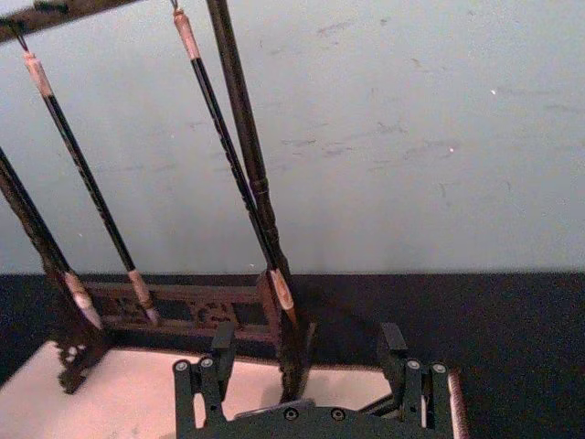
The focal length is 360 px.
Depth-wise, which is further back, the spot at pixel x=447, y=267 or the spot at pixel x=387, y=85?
the spot at pixel x=447, y=267
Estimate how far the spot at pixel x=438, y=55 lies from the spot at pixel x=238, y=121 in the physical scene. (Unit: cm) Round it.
21 cm
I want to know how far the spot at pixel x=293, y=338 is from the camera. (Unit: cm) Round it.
31 cm
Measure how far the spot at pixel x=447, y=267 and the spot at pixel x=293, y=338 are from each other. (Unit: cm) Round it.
23 cm
